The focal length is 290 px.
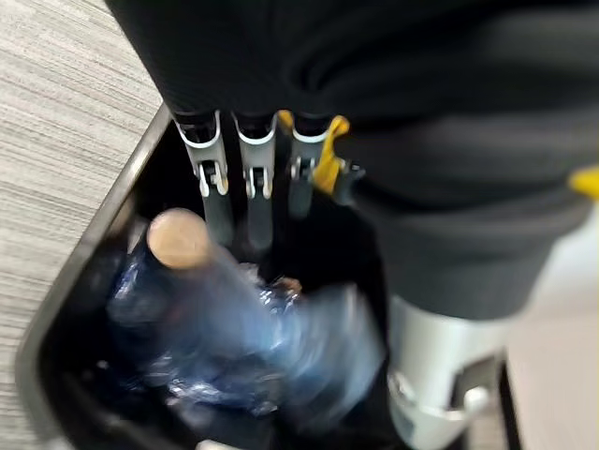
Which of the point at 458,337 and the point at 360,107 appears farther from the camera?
the point at 458,337

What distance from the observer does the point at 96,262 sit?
17.2cm

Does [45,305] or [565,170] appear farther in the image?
[45,305]

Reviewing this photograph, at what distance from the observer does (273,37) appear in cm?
5.5

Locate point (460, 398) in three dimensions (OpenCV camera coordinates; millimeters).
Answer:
(57, 58, 108)

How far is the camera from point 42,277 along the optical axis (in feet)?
1.298

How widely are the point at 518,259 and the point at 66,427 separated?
192 mm

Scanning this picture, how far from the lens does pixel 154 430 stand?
0.196m

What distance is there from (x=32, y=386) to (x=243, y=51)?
15.7 centimetres

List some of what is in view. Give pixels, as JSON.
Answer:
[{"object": "blue bag", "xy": [234, 328]}]

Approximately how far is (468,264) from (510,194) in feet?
0.065

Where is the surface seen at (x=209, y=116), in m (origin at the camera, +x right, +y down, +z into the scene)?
(-0.033, -0.043, 0.100)

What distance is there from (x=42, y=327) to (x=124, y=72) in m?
0.606

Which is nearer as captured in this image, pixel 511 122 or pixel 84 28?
pixel 511 122

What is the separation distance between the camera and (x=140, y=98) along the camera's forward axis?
561mm

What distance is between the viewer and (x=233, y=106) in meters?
0.081

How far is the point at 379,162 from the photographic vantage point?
0.067 metres

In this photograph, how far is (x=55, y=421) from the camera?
0.128 meters
